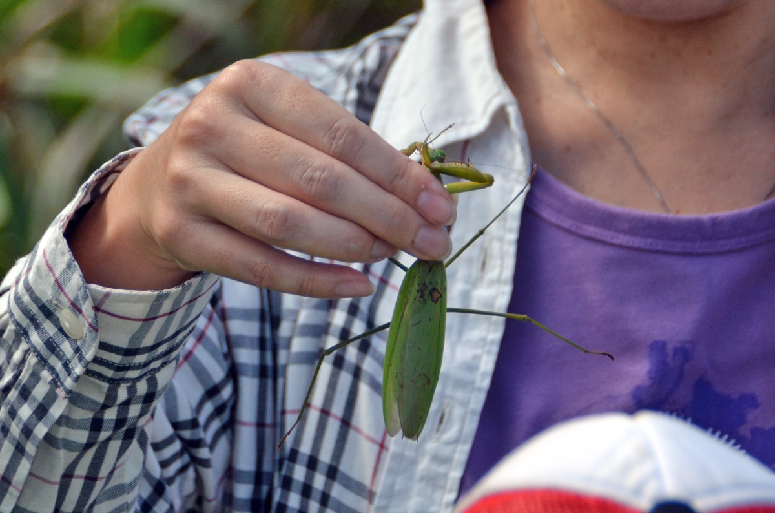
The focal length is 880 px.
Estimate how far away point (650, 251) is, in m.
0.334
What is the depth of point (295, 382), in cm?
34.2
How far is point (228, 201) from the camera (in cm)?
24.8
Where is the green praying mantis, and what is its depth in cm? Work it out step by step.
Position in the image: (423, 315)
Opposite edges: (389, 434), (473, 167)
Size in pixels = √((473 - 389)² + (434 - 167)²) = 280 px
True size ≈ 9.0 cm
Depth = focal length · true size / size in pixels = 880 · 9.0 / 280 = 28.3 cm
